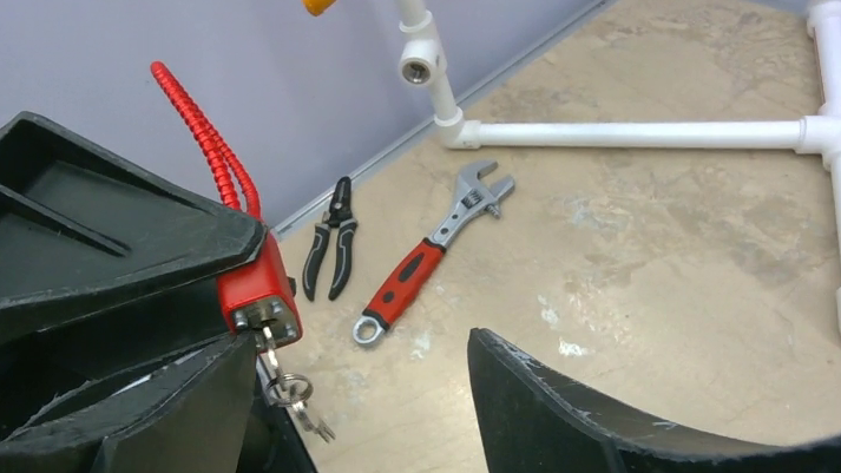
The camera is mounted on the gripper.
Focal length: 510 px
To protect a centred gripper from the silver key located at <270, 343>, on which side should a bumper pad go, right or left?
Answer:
left
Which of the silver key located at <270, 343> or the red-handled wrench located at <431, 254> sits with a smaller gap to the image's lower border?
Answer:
the silver key
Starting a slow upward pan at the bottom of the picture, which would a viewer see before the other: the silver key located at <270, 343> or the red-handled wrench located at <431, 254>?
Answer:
the silver key
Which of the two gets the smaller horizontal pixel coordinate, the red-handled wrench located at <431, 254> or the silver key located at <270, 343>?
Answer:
the silver key
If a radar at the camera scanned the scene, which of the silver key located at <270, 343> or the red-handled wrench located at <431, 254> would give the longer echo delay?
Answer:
the red-handled wrench
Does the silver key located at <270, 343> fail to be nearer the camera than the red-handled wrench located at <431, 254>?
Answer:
no
